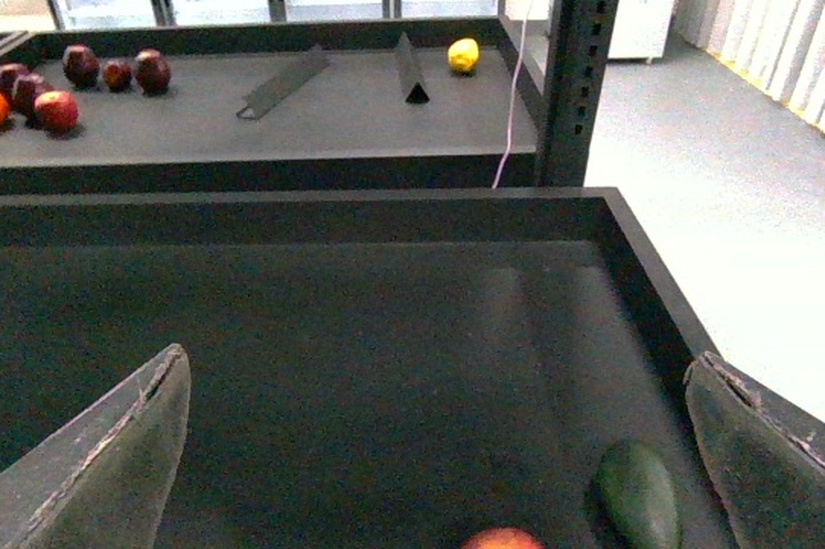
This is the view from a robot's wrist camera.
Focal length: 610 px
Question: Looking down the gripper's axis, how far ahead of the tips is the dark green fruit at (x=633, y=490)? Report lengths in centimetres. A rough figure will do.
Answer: ~23 cm

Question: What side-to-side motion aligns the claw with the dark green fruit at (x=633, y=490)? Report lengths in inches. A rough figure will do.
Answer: 7 in right

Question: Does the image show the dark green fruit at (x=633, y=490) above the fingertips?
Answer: no

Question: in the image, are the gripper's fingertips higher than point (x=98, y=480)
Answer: yes

